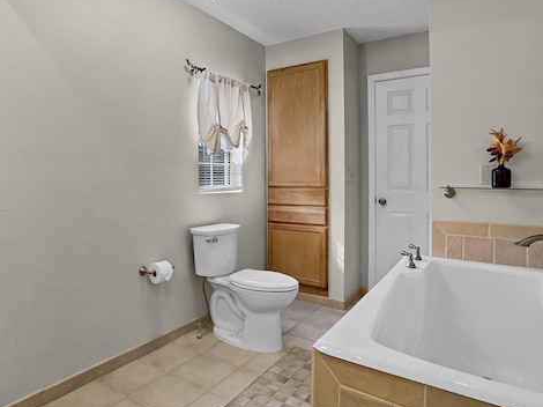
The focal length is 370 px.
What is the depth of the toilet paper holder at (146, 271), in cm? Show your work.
Endpoints: (138, 271), (173, 270)
True span ≈ 22.9 cm
Span in pixels = √((173 - 138)² + (271 - 270)²) = 35 px
Depth = focal length × true span / span in pixels = 370 × 22.9 / 35 = 242.1 cm
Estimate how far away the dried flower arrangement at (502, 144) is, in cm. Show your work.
Endpoints: (502, 128), (502, 166)
True span ≈ 21.4 cm
Span in pixels = 166 - 128 = 38 px
Depth = focal length × true span / span in pixels = 370 × 21.4 / 38 = 208.4 cm
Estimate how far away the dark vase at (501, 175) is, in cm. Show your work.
Endpoints: (501, 165), (501, 188)
True span ≈ 13.3 cm
Span in pixels = 188 - 165 = 23 px
Depth = focal length × true span / span in pixels = 370 × 13.3 / 23 = 214.0 cm
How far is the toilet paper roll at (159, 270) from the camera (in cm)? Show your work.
Endpoints: (148, 270), (173, 270)
True span ≈ 16.2 cm
Span in pixels = 173 - 148 = 25 px
Depth = focal length × true span / span in pixels = 370 × 16.2 / 25 = 239.8 cm
